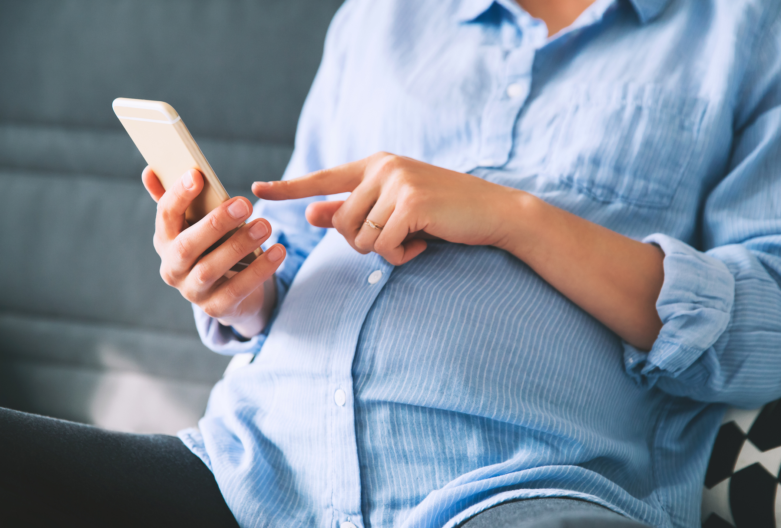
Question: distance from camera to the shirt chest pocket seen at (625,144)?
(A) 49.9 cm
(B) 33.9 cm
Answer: (A)

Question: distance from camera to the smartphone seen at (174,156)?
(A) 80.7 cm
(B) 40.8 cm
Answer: (B)

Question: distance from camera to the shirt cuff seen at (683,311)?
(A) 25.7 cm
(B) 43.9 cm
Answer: (B)

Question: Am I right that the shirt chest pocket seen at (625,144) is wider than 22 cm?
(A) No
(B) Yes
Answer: (A)

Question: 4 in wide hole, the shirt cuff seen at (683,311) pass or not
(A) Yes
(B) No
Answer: (A)

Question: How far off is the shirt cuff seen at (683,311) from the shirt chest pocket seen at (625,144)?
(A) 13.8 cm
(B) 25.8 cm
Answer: (A)

